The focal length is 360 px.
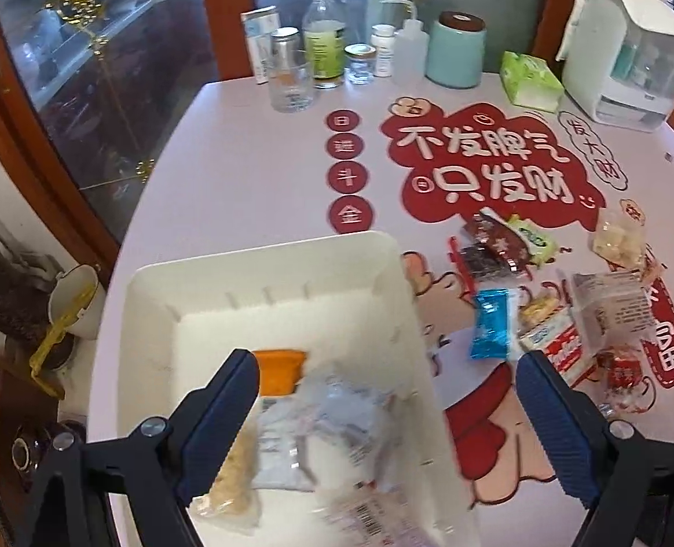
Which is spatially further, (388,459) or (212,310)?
(212,310)

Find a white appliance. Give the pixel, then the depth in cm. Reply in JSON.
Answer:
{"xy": [629, 58], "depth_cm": 38.4}

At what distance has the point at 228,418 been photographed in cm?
9.0

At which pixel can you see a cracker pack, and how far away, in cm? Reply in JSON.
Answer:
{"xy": [230, 479], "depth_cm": 24.0}

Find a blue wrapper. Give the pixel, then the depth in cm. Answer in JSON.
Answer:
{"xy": [489, 324], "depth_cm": 30.4}

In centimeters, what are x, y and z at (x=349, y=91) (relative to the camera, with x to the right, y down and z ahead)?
(1.4, -31.6, 56.2)

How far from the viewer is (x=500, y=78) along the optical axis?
591 mm

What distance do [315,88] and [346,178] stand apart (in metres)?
0.230

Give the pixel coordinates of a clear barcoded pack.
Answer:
[385,537]

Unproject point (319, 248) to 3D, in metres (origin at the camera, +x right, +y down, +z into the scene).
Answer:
(-0.014, -0.020, 0.291)

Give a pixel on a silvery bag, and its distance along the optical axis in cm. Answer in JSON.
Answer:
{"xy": [351, 416], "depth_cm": 23.3}

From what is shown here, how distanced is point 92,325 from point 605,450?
54.07 inches

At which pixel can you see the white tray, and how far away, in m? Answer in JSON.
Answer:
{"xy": [269, 272], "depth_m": 0.307}

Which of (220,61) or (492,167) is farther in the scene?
(220,61)

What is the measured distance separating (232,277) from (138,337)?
0.338 feet

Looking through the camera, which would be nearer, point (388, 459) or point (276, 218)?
point (388, 459)

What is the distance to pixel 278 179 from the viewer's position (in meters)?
0.447

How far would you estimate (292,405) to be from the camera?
0.269m

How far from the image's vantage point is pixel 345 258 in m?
0.304

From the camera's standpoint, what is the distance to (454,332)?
0.323 m

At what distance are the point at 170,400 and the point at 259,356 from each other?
0.101 metres

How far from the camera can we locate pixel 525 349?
284mm

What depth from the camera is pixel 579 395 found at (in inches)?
2.92
